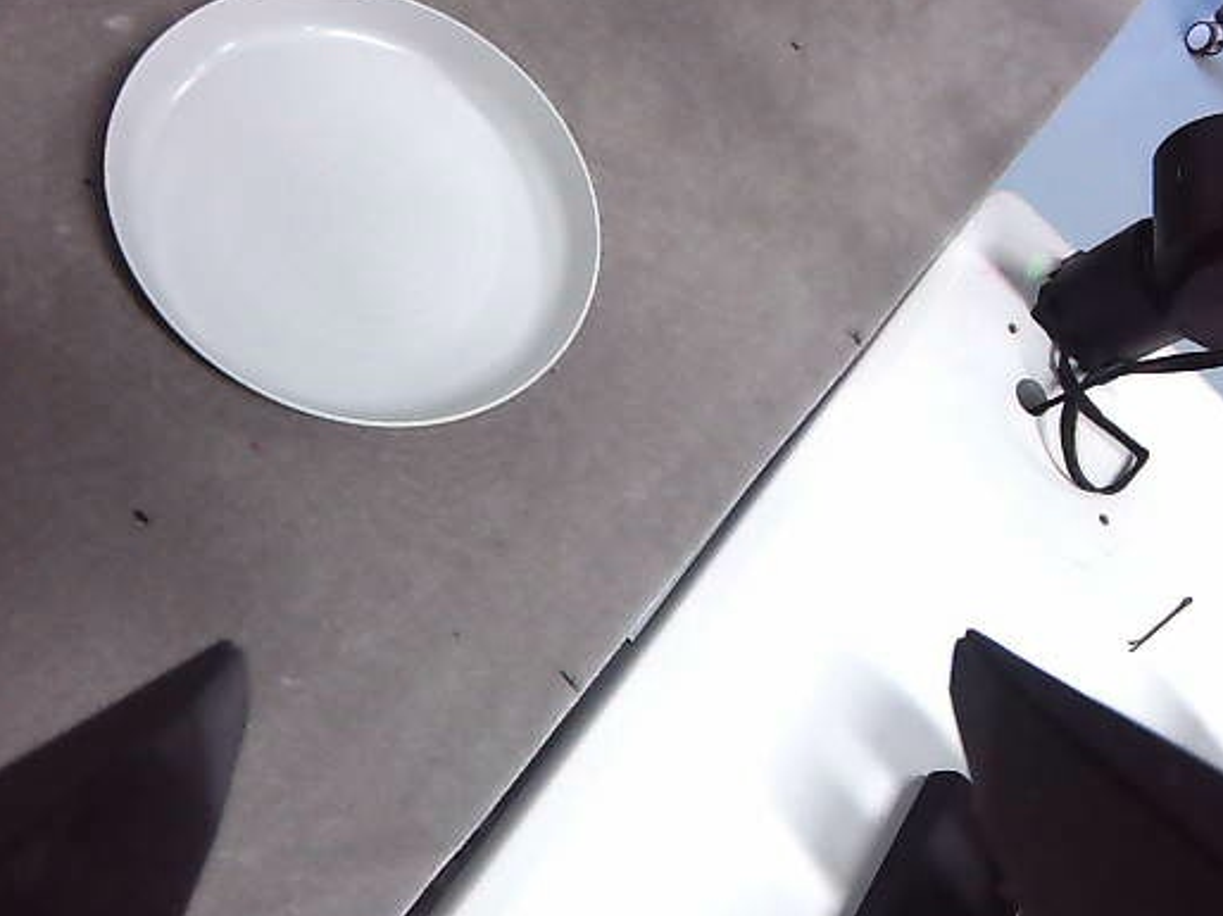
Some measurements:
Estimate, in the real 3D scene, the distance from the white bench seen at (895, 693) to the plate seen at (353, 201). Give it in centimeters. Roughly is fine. Straight line: 30 centimeters.
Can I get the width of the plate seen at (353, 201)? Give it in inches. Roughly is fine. About 7 inches across.
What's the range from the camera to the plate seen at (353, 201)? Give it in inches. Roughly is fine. It's about 17 inches away.
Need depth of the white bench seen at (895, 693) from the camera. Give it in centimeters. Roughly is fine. Looks like 46 centimeters.
